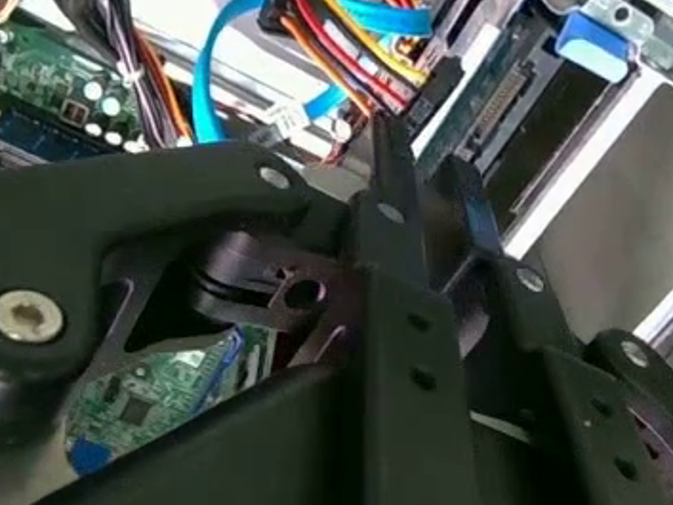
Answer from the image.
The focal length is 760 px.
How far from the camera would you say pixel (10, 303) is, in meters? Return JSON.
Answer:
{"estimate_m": 0.071}
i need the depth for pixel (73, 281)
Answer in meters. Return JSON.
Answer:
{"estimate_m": 0.077}
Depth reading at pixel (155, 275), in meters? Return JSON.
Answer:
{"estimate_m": 0.100}
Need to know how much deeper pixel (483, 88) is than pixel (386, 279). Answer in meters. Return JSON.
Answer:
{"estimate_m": 0.094}
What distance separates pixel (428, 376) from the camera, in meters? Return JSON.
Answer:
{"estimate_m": 0.086}
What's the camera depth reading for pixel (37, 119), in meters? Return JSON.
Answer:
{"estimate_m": 0.332}
